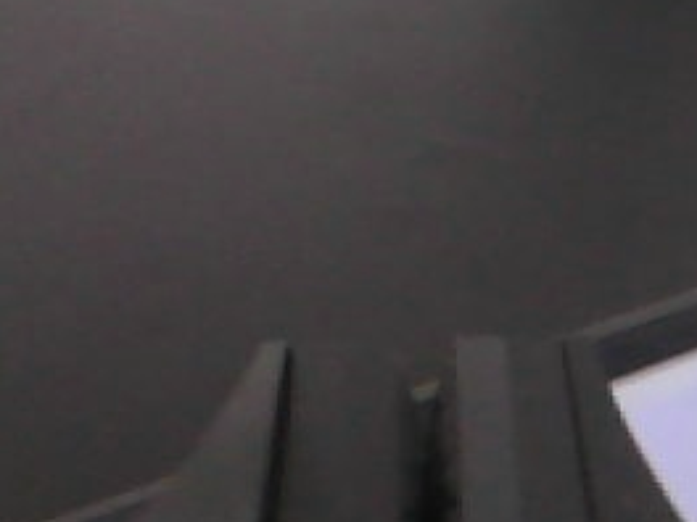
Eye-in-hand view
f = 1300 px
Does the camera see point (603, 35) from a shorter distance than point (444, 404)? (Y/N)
N
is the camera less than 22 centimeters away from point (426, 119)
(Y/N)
N
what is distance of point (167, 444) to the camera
approx. 34.6 centimeters
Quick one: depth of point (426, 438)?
approx. 10.8 centimeters
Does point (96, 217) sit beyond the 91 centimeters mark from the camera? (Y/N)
N
